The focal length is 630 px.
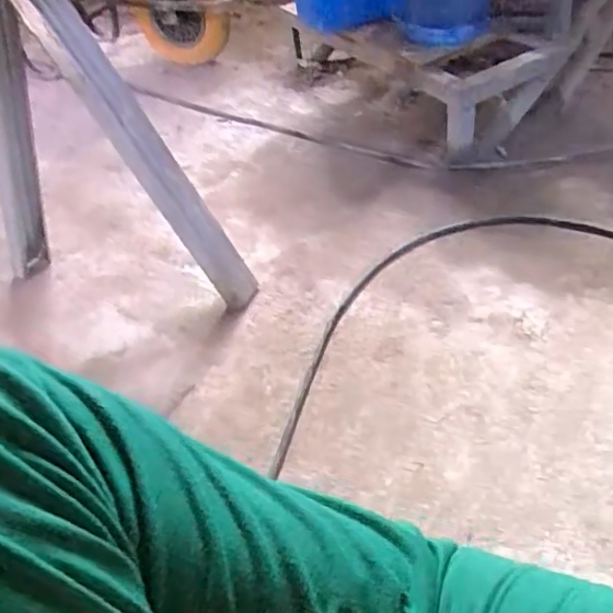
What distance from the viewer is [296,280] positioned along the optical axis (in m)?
1.39

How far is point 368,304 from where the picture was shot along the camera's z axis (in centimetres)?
129.6

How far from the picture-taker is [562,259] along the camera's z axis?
1348 mm

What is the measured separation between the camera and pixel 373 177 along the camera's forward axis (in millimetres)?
1656

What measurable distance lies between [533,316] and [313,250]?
20.62 inches

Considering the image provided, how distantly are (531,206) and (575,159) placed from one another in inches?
7.83

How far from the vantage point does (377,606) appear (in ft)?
0.85

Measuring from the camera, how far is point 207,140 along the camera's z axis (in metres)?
1.92

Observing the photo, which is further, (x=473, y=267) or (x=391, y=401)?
(x=473, y=267)

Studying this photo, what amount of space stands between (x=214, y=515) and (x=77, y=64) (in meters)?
1.04

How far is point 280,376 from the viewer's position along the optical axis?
1206 mm

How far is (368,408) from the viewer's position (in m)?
1.11

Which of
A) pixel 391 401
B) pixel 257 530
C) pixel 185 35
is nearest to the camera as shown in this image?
pixel 257 530

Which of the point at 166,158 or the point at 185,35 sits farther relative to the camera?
the point at 185,35

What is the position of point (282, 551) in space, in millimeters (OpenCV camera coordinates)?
(-9, 98, 254)

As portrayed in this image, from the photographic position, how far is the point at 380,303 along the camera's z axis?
129.8 centimetres

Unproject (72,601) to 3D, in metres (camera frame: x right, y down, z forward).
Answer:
(-0.069, 0.088, 0.195)

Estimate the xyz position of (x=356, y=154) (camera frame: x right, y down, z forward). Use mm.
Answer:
(141, -422, 1747)

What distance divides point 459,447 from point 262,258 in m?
0.67

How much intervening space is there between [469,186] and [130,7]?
152.9 cm

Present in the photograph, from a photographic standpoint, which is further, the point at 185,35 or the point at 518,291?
the point at 185,35

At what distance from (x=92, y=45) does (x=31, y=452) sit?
1032 mm

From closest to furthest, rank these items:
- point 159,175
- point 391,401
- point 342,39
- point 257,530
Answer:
point 257,530, point 391,401, point 159,175, point 342,39
